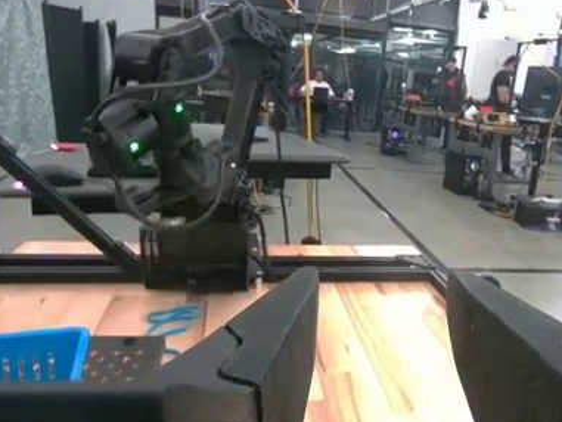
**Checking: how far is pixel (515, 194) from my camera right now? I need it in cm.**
439.5 centimetres

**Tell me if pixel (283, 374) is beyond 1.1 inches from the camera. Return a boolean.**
true

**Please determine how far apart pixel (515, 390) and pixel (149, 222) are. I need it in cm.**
60.6 centimetres

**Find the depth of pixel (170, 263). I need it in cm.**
79.4 centimetres

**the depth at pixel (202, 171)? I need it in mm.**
653 millimetres

